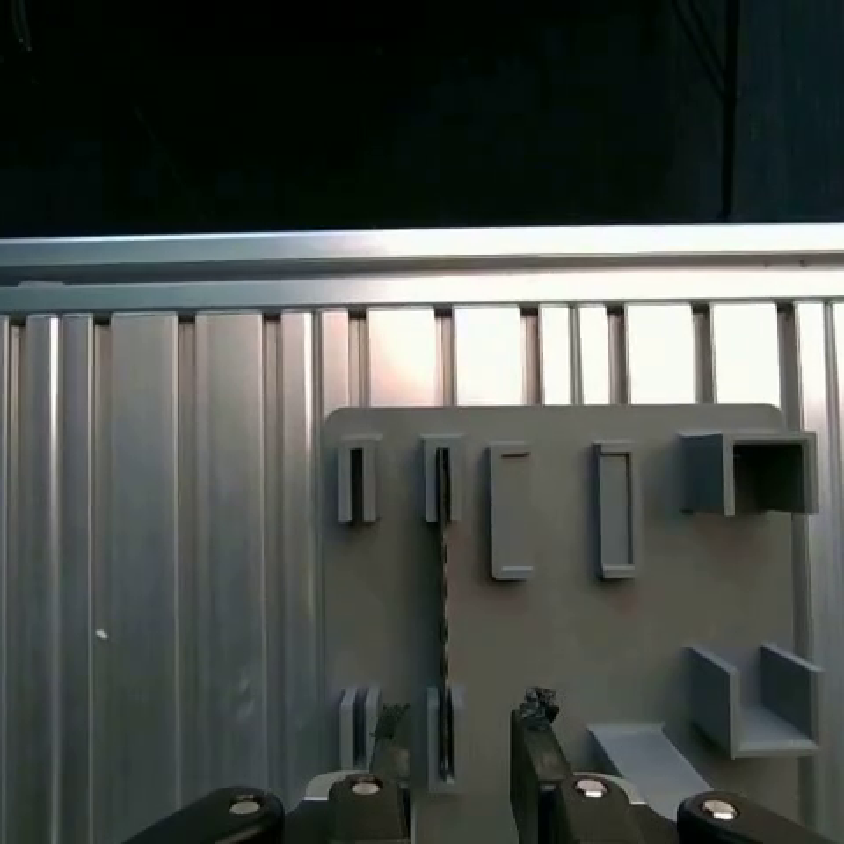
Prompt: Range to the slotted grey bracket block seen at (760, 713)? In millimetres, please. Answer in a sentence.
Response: That's 294 mm.

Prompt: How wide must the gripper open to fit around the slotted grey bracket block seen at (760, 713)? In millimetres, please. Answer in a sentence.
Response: I'd say 50 mm.

